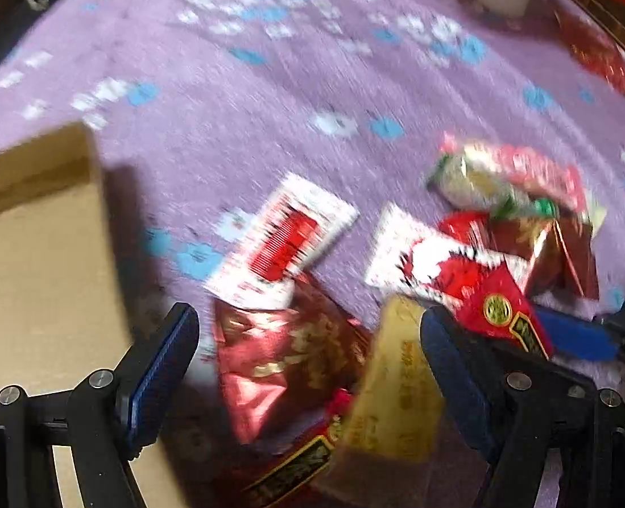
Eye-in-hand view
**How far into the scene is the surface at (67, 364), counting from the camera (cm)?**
I'd estimate 12.3 cm.

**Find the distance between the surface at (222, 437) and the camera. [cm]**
Its depth is about 12.5 cm.

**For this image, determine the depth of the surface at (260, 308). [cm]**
14.2 cm, roughly.

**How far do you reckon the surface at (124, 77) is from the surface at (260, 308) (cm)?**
The distance is about 20.7 cm.

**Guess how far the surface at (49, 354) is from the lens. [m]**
Approximately 0.123 m.

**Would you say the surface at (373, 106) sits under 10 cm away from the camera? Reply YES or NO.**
NO

